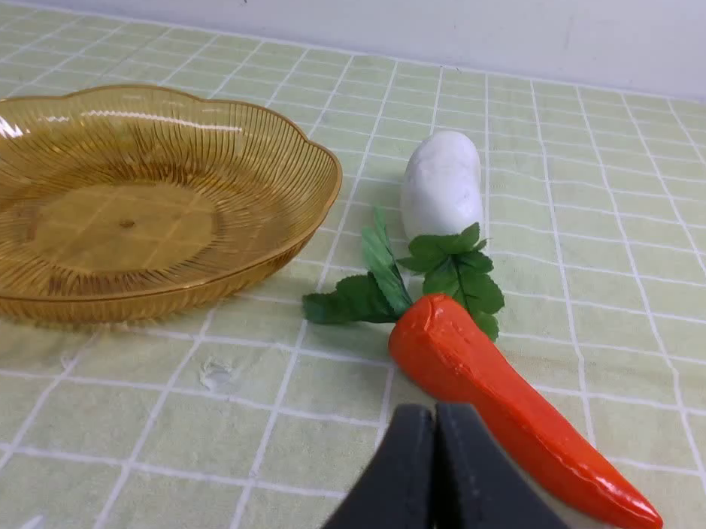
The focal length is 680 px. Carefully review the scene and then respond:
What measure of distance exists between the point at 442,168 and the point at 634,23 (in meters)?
0.407

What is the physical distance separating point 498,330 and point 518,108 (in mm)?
356

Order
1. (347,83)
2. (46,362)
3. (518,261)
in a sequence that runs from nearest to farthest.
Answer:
(46,362) < (518,261) < (347,83)

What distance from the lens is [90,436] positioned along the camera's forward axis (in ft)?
0.971

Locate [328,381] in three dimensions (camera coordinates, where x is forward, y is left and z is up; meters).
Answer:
(0.331, 0.012, -0.057)

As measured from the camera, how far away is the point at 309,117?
59.3 cm

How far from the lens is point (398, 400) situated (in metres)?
0.322

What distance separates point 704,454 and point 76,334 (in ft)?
1.002

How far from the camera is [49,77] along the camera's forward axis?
2.026ft

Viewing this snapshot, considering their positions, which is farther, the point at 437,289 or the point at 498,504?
the point at 437,289

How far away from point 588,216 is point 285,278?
22.9 centimetres

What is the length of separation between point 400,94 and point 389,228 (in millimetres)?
248

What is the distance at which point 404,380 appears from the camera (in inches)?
13.12

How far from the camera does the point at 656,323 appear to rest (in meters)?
0.383

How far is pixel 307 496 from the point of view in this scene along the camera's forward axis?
277 mm

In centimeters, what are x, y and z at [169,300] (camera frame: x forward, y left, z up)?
(32.7, 8.5, -1.7)

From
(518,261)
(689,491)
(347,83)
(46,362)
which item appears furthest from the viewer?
(347,83)

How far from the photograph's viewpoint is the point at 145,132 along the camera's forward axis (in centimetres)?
48.8

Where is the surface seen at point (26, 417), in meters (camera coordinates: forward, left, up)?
(0.303, 0.138, -0.065)

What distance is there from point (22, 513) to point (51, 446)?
3.2cm

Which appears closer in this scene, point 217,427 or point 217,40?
point 217,427

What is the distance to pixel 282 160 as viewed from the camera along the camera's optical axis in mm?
463

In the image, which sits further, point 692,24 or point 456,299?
point 692,24
